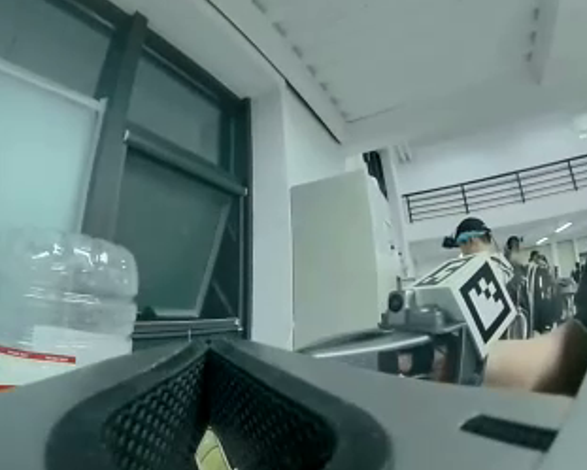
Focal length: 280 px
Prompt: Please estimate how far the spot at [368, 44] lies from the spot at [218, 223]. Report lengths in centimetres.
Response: 154.7 cm

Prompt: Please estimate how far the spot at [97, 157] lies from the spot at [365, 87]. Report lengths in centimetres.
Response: 206.8 cm

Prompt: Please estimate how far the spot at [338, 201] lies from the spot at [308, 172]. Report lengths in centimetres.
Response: 51.1 cm

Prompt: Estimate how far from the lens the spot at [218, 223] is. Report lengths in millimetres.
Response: 1551 mm

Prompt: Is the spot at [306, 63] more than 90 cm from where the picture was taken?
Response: yes

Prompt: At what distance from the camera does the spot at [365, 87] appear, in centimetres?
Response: 217.5 cm

